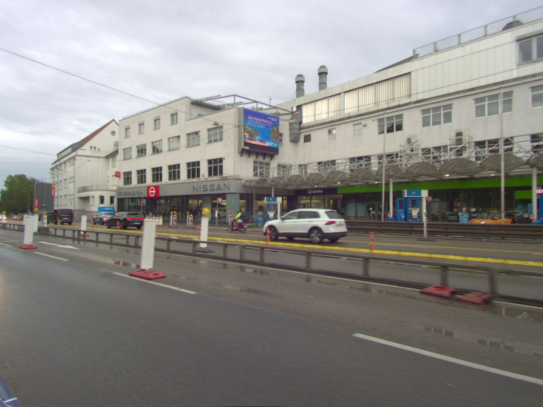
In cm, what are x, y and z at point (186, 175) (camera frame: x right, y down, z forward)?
(-1151, -366, 4502)

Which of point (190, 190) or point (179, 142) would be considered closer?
point (190, 190)

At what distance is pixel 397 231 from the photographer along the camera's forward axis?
73.4 ft

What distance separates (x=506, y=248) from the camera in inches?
566

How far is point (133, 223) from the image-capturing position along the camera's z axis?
26.8m

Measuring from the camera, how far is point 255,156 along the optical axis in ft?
137

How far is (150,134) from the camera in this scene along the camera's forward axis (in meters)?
50.4

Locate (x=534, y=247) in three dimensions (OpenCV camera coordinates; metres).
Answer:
(11.19, 1.81, 15.20)

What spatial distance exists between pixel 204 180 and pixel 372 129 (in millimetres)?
20914

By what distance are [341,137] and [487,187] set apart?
16.6 m

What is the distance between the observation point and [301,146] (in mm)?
46522

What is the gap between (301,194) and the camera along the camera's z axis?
152 ft

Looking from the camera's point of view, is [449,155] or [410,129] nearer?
[449,155]

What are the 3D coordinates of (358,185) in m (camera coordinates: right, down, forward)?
(10.09, -2.01, 39.95)

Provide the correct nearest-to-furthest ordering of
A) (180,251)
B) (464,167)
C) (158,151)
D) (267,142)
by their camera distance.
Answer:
(180,251) < (464,167) < (267,142) < (158,151)

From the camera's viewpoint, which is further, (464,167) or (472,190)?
(472,190)

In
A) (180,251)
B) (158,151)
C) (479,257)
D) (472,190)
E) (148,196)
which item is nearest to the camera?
(479,257)

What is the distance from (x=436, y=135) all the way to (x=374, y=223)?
16.5 metres

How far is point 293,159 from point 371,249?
34598 millimetres

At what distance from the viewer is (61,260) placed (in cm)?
951

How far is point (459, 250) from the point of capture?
1337 centimetres

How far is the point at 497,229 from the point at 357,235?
9.34 meters

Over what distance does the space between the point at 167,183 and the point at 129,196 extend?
407 inches
